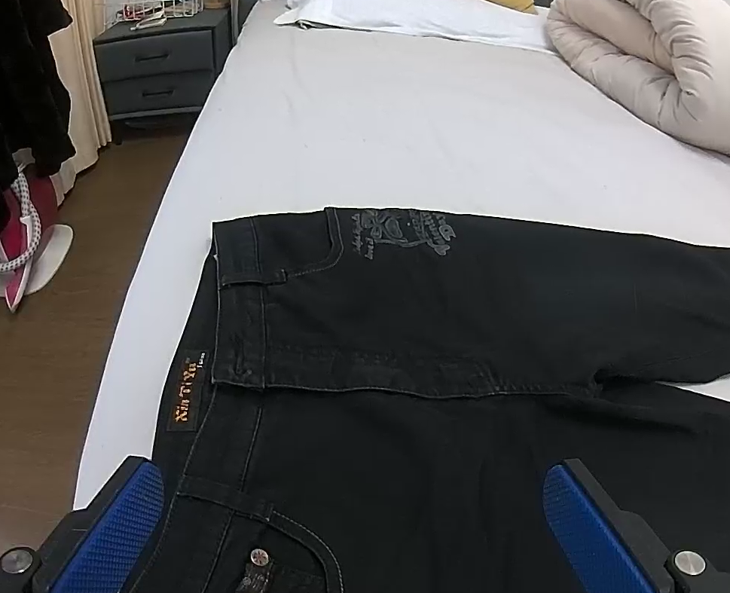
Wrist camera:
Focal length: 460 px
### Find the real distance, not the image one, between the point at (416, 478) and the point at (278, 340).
16.2 centimetres.

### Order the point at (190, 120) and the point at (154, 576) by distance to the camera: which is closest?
The point at (154, 576).

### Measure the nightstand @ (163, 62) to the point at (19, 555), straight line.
190.3 centimetres.

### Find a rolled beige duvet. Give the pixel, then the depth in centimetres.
(684, 46), 81.9 centimetres

